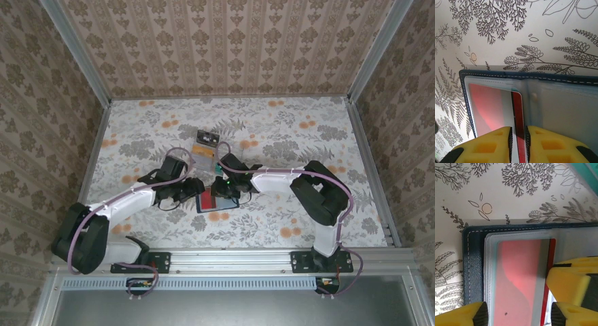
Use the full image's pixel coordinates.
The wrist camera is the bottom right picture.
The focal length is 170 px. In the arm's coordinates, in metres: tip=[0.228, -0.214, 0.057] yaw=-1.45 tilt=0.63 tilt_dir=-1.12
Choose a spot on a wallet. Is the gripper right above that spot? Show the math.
Wallet: pixel (472, 272)
Where the gripper would land: (491, 285)
Error right in the picture: about -0.011 m
Error up in the picture: about 0.011 m
Picture right, in the arm's axes = (cos(yaw), sin(yaw)) = (cos(-1.45), sin(-1.45)) = (0.121, -0.993)
Picture up, in the arm's axes = (-sin(yaw), cos(yaw)) = (0.993, 0.121)
Move = error right * picture right + error up * picture up = -0.011 * (0.121, -0.993) + 0.011 * (0.993, 0.121) = (0.010, 0.012) m
Goal = tip + move = (0.228, -0.214) + (0.010, 0.012) = (0.238, -0.202) m
Distance to move = sqrt(0.010^2 + 0.012^2) = 0.016 m
Lined up (within 0.02 m)? 0.016 < 0.02, so yes
